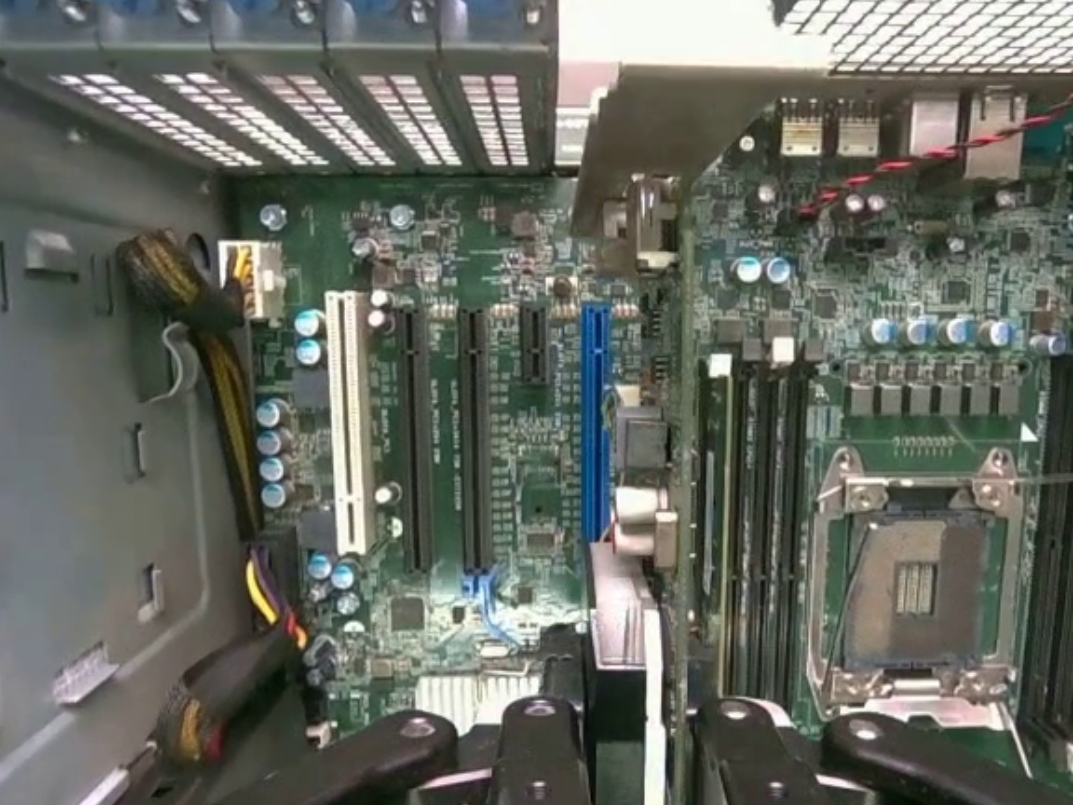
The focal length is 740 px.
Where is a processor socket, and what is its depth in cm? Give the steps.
Pixel: (908, 580)
Edge pixels: (810, 579), (1016, 588)
Span in pixels = √((1016 − 810)² + (588 − 579)²) = 206 px
True span ≈ 7.7 cm
Distance from the camera = focal length × true span / span in pixels = 740 × 7.7 / 206 = 27.7 cm
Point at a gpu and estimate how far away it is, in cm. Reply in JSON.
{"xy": [624, 638], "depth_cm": 12.1}
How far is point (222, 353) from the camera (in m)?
0.221
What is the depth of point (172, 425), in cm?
20.8
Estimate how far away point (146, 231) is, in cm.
19.5
